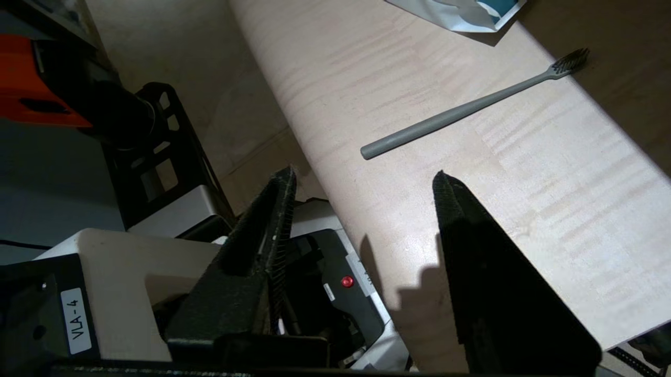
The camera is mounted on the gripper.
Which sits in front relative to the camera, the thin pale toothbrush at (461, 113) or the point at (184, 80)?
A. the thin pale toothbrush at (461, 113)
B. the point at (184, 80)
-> A. the thin pale toothbrush at (461, 113)
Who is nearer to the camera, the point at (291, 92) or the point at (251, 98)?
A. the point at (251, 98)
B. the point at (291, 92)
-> B. the point at (291, 92)
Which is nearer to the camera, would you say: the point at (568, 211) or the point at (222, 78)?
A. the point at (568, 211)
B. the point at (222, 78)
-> A. the point at (568, 211)
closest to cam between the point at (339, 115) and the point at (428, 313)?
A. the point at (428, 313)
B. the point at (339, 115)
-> A. the point at (428, 313)
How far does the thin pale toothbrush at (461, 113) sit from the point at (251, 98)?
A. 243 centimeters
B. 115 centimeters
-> B. 115 centimeters
